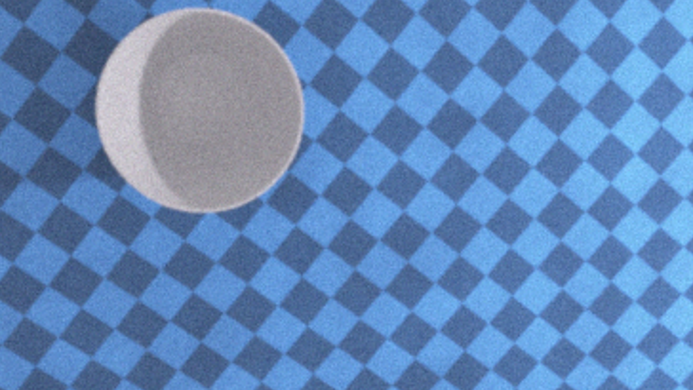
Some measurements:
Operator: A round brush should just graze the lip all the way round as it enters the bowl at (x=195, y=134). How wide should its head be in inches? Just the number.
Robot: 4.1
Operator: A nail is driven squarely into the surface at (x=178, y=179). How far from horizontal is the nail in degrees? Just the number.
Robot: 27
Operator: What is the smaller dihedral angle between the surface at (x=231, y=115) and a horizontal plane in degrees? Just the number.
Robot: 0
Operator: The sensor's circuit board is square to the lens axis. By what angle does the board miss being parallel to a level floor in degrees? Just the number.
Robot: 17
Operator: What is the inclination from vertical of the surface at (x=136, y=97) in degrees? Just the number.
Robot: 38
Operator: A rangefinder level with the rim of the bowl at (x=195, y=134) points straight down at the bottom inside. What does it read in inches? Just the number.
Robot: 2.1
